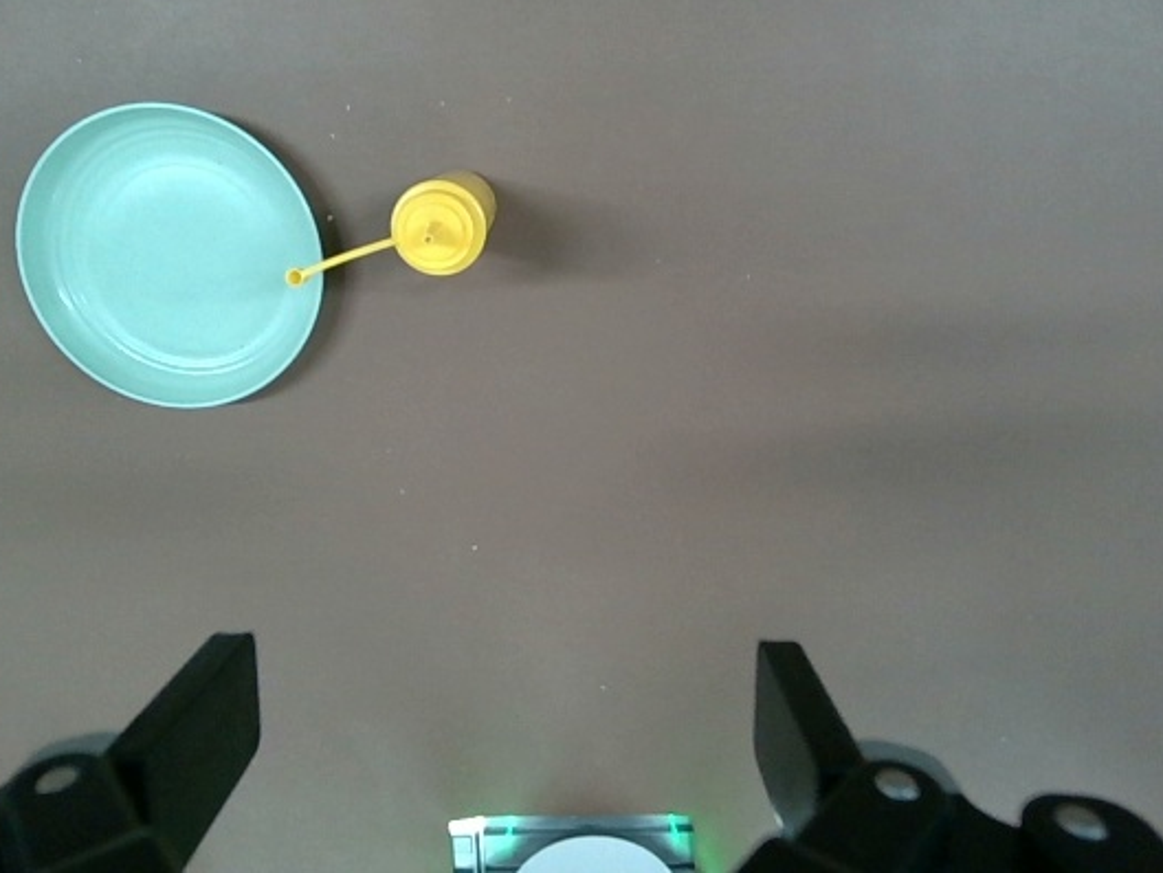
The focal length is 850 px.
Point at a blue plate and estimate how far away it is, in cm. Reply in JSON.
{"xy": [165, 225], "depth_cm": 56.2}
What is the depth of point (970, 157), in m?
0.550
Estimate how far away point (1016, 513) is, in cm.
61.2
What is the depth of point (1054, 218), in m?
0.559
